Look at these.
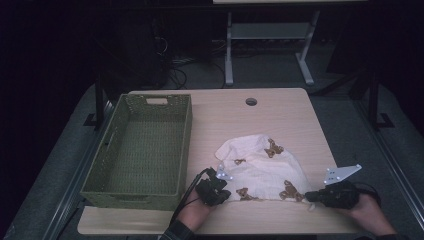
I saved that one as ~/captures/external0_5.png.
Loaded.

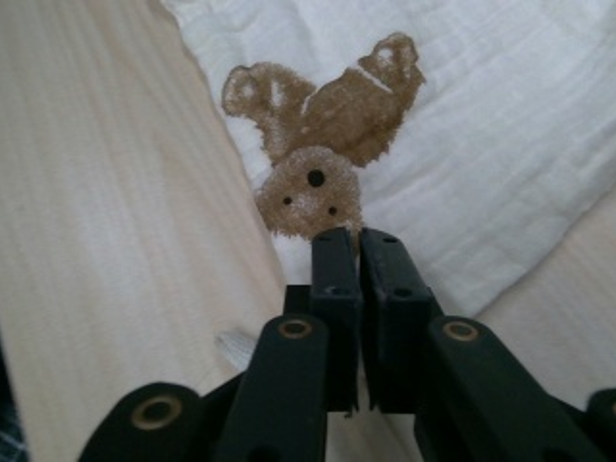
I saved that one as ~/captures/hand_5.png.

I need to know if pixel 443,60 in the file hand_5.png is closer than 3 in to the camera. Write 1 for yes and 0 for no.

0

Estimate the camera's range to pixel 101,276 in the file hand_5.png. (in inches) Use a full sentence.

Looking through the camera, pixel 101,276 in the file hand_5.png is about 5.0 in away.

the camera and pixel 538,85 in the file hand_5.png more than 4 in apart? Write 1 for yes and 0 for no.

1

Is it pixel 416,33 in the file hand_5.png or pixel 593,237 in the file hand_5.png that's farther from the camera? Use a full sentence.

Comparing how far pixel 416,33 in the file hand_5.png and pixel 593,237 in the file hand_5.png are from the camera, the farther is pixel 416,33 in the file hand_5.png.

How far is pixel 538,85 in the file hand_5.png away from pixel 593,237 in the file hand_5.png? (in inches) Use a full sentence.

A string stretched from pixel 538,85 in the file hand_5.png to pixel 593,237 in the file hand_5.png would measure 2.0 in.

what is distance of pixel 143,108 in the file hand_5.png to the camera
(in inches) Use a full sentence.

Seen from the camera, pixel 143,108 in the file hand_5.png lies at a depth of 5.8 in.

